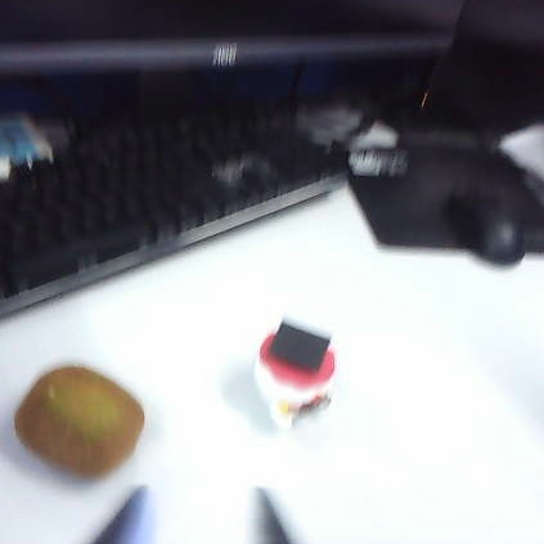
**If the image were flipped top to bottom before planning, on which side, right or left, would the kiwi appear?**
left

**Suppose a robot labels objects in order along a horizontal pass, and the doll gets an earlier label than the kiwi. Did it start at the right or left?**
right

